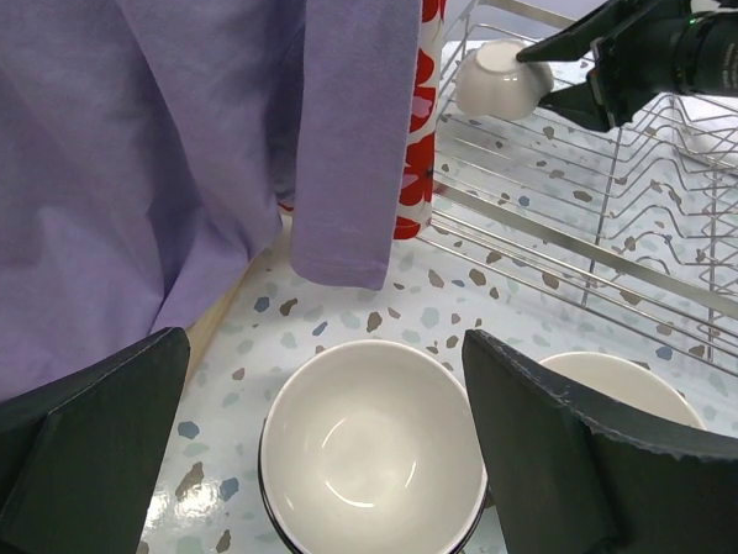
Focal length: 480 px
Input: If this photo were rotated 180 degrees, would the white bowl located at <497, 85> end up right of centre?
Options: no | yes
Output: no
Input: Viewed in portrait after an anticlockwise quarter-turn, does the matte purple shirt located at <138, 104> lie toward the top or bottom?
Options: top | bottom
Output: bottom
